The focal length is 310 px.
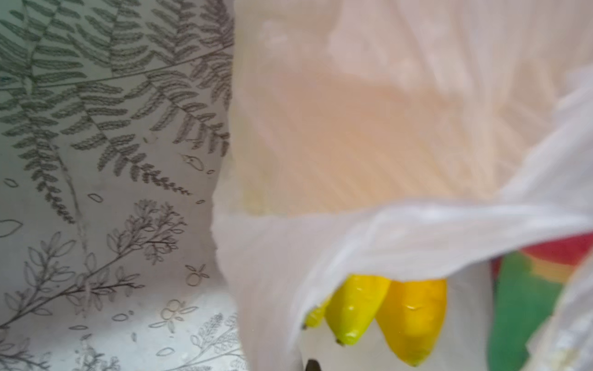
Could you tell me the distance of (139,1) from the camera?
13.1cm

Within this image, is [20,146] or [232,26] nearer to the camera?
[20,146]

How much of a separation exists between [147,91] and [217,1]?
0.165ft

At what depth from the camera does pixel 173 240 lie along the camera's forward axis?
0.134 metres

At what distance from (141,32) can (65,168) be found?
0.059m

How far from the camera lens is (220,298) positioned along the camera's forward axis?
0.142 m

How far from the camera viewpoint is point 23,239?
114 millimetres

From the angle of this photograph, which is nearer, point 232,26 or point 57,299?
point 57,299

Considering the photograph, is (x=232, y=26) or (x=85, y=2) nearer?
(x=85, y=2)

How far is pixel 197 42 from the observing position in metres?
0.139

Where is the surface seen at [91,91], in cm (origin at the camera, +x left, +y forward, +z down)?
(7.9, 12.4, -3.4)

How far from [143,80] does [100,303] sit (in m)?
0.086

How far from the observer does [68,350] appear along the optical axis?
4.66 inches

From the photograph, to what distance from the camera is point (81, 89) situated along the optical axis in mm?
122

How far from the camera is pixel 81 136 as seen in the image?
0.122m

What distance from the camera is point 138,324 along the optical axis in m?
0.128

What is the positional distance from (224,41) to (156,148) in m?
0.055

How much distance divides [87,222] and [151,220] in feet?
0.073

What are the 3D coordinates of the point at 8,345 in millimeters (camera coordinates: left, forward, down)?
(104, 111, 54)

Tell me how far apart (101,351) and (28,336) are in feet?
0.081

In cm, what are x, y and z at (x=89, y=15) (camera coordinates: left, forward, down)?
(8.0, 12.4, -6.1)
